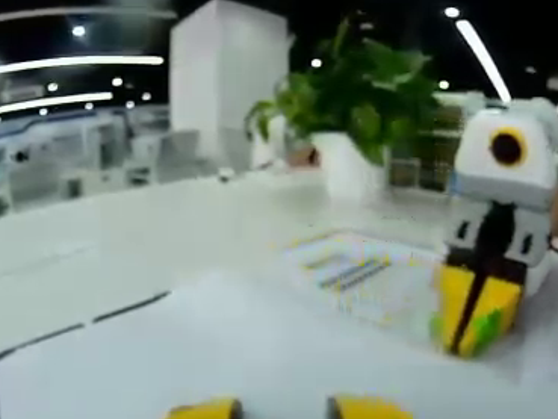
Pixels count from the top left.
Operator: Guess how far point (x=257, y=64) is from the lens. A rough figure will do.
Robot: 3.3 meters.
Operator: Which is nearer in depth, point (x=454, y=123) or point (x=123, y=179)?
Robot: Point (x=454, y=123).
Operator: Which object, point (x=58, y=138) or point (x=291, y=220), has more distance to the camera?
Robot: Point (x=58, y=138).
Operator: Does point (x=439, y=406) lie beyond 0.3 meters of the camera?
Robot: No.
